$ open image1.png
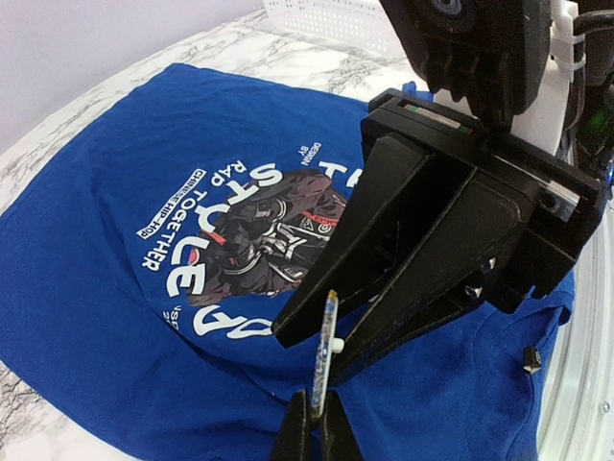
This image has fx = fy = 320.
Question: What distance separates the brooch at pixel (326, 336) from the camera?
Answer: 8.4 cm

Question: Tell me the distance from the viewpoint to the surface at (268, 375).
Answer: 18.5 cm

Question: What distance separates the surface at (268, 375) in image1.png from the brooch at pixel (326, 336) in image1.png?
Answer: 12.1 cm

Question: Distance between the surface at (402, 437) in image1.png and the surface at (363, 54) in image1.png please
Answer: 54.7 cm

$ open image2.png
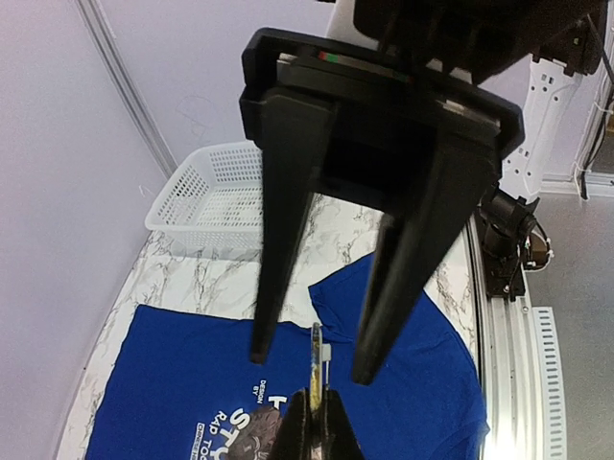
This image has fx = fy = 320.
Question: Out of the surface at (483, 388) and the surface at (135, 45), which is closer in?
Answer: the surface at (483, 388)

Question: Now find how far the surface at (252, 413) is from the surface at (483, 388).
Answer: 33.4 cm

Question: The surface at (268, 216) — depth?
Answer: 8.9 cm

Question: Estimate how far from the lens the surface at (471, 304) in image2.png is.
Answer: 45.8 cm

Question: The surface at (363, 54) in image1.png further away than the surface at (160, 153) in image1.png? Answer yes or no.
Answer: yes

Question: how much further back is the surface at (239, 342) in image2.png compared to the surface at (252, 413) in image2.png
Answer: 8.1 cm

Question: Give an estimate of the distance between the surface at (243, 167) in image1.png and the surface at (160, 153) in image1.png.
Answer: 10.1 cm

